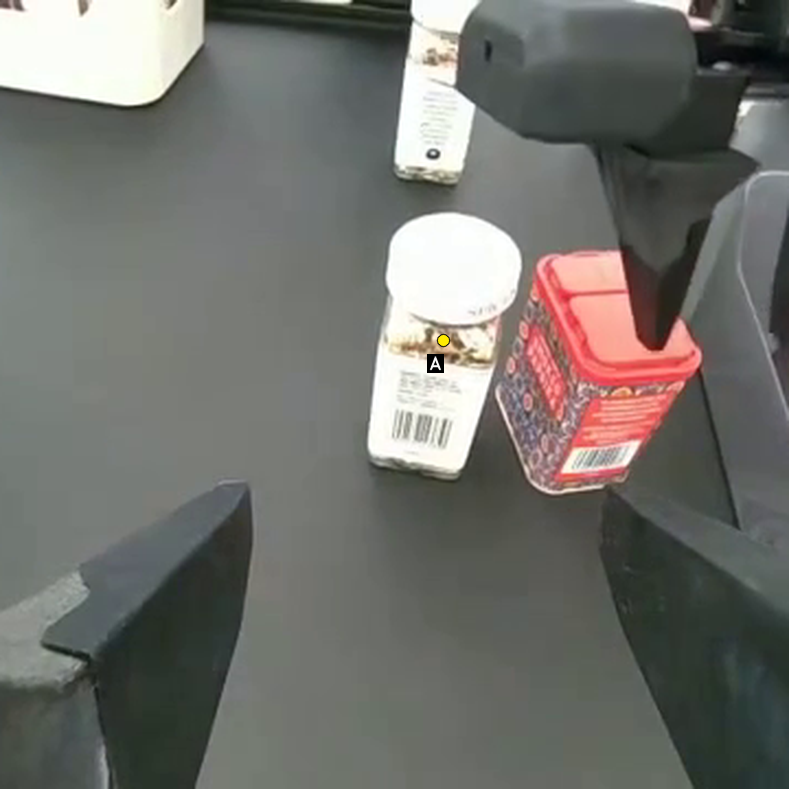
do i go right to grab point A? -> yes
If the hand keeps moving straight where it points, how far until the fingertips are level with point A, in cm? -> roughly 14.1 cm
